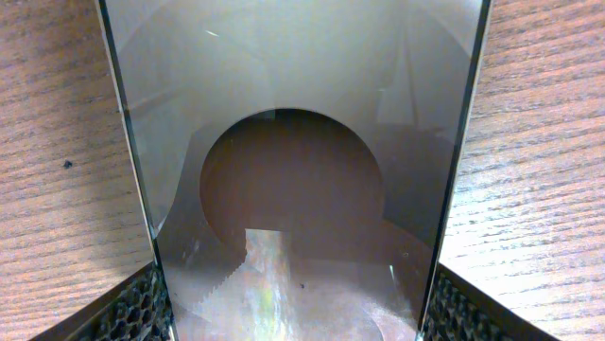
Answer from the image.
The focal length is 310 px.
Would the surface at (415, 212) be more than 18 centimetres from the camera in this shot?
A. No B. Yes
A
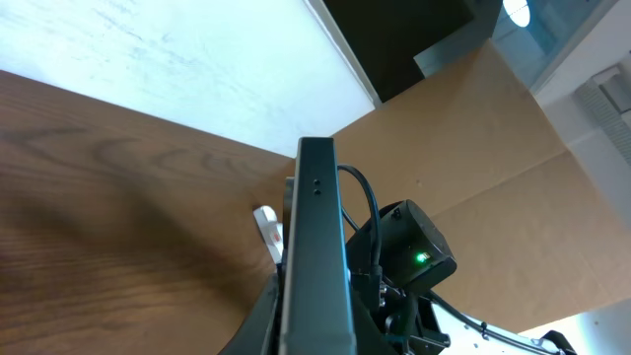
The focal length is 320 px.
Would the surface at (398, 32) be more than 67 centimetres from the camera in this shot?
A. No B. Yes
B
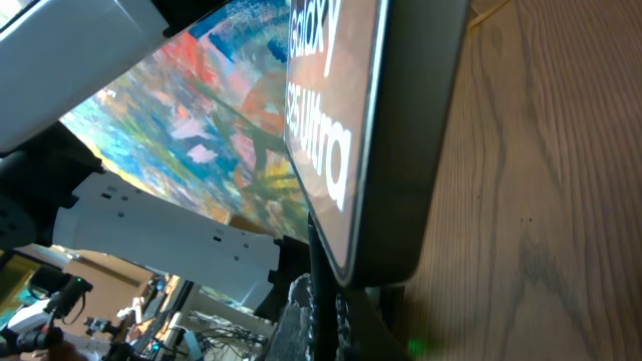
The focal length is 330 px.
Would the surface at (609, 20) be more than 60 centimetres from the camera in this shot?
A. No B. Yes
A
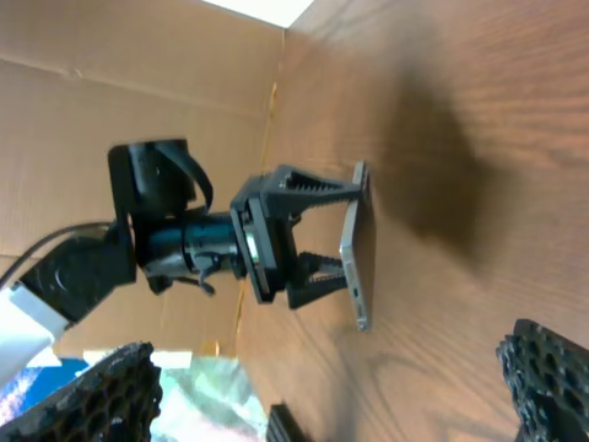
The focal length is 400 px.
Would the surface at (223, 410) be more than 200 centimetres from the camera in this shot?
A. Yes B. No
B
